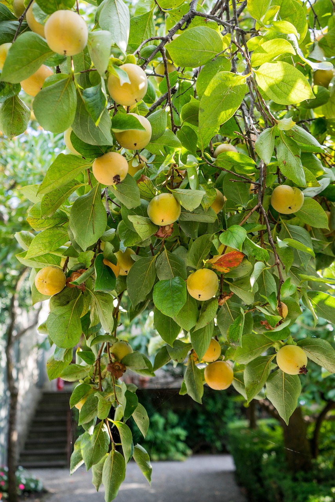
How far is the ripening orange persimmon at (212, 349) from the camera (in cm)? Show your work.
Opposite edges: (215, 339), (204, 361)
Real span ~ 5.4 cm
Span in the image = sqrt((215 - 204)**2 + (361 - 339)**2) = 25 px
Focal length ~ 390 px
Distance from the camera = focal length * real span / span in the image = 390 * 5.4 / 25 = 84.2 cm
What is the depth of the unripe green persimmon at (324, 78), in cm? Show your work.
Opposite edges: (313, 75), (333, 75)
Real span ~ 5.1 cm
Span in the image = 333 - 313 = 20 px
Distance from the camera = focal length * real span / span in the image = 390 * 5.1 / 20 = 99.4 cm
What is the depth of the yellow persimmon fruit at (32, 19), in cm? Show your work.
Opposite edges: (31, 3), (44, 38)
Real span ~ 5.0 cm
Span in the image = sqrt((44 - 31)**2 + (38 - 3)**2) = 37 px
Distance from the camera = focal length * real span / span in the image = 390 * 5.0 / 37 = 52.7 cm
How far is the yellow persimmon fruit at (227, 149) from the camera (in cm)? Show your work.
Opposite edges: (213, 155), (237, 149)
Real span ~ 5.4 cm
Span in the image = sqrt((237 - 213)**2 + (155 - 149)**2) = 25 px
Distance from the camera = focal length * real span / span in the image = 390 * 5.4 / 25 = 84.2 cm
